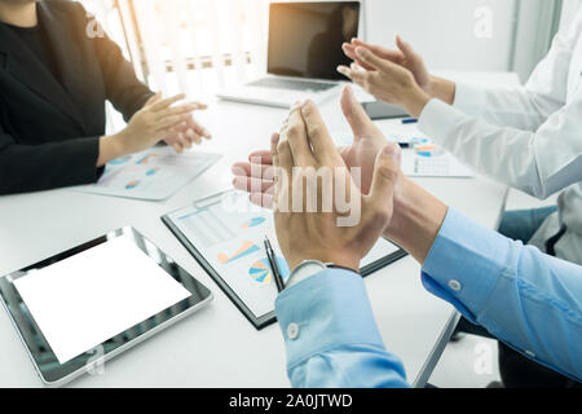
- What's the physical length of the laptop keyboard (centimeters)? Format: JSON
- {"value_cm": 24.2}
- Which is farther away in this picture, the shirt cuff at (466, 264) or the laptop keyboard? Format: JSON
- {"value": "laptop keyboard"}
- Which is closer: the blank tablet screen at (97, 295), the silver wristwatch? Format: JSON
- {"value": "silver wristwatch"}
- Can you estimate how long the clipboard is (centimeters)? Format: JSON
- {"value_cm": 31.4}
